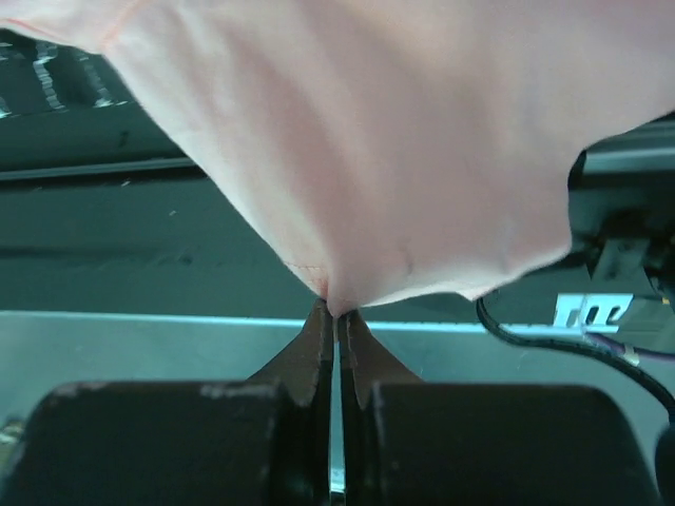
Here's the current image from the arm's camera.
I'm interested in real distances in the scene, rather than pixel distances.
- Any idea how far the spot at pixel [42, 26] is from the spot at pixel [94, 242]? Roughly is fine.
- 14 cm
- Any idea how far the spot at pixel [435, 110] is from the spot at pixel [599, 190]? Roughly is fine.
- 8 cm
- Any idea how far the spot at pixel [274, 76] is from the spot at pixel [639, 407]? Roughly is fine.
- 33 cm
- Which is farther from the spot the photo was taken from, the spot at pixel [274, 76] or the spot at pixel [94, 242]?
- the spot at pixel [94, 242]
